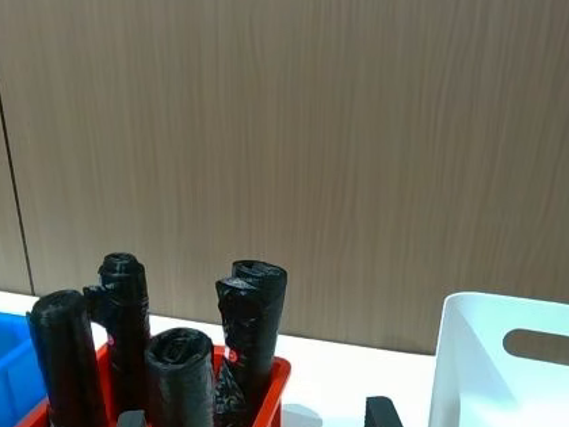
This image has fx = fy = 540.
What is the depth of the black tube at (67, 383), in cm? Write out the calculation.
Real span ≈ 3.6 cm
Endpoints: (46, 386), (97, 379)
Span in pixels = √((97 - 46)² + (386 - 379)²) = 51 px
Depth = focal length · real span / span in pixels = 540 · 3.6 / 51 = 38.1 cm
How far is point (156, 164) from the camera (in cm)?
63.3
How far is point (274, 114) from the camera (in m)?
0.570
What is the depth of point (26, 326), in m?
0.545
